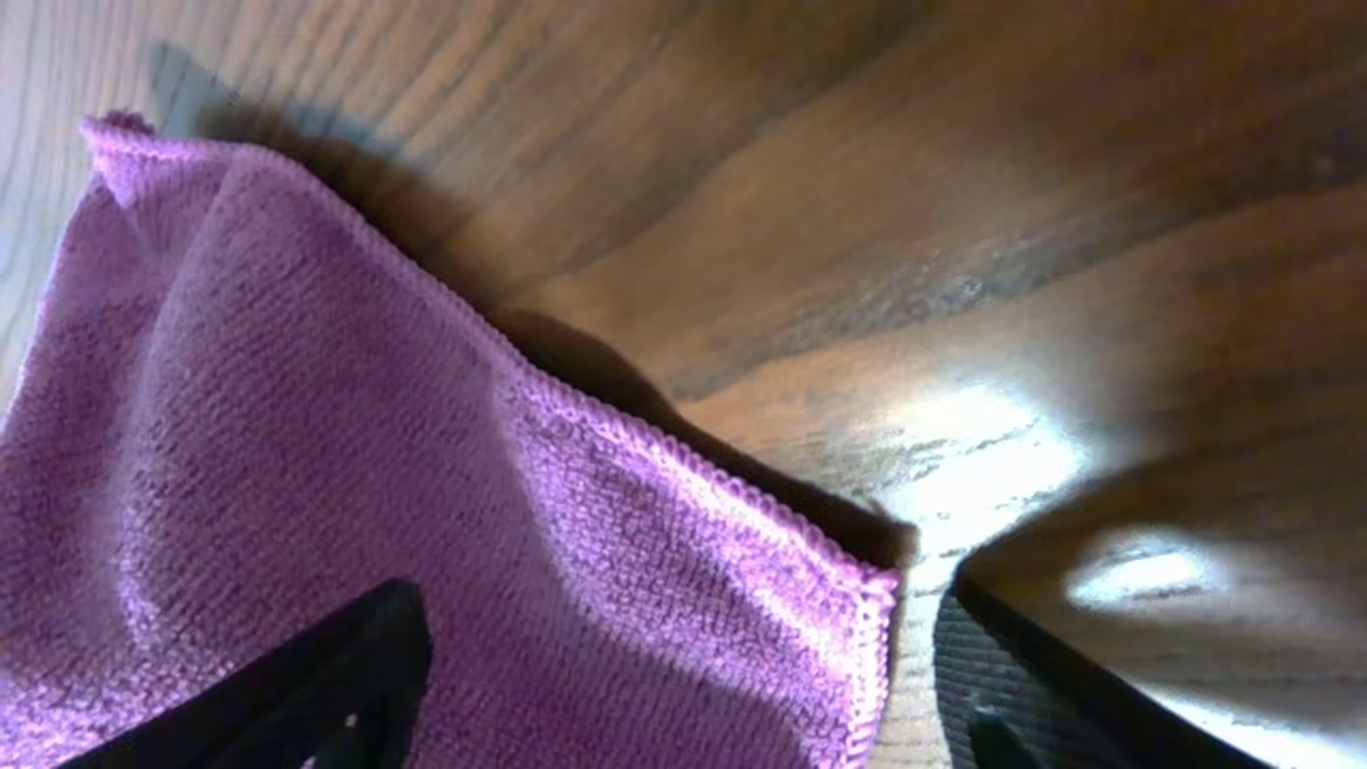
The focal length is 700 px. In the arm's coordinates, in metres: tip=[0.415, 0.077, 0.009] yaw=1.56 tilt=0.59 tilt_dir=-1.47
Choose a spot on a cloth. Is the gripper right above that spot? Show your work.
Cloth: at (287, 438)
Spot straight below the gripper: (731, 570)
Gap right in the image: about -0.068 m
Gap up in the image: about 0.014 m
Image right, in the arm's axes = (cos(yaw), sin(yaw)) = (cos(1.56), sin(1.56)) = (0.011, 1.000)
Image up, in the arm's axes = (-sin(yaw), cos(yaw)) = (-1.000, 0.011)
Move = gap right * image right + gap up * image up = -0.068 * (0.011, 1.000) + 0.014 * (-1.000, 0.011) = (-0.015, -0.068) m
Goal = tip + move = (0.415, 0.077) + (-0.015, -0.068) = (0.400, 0.009) m
Length of the move = sqrt((-0.015)^2 + (-0.068)^2) = 0.070 m
Lined up (within 0.02 m)? 0.070 >= 0.02, so no
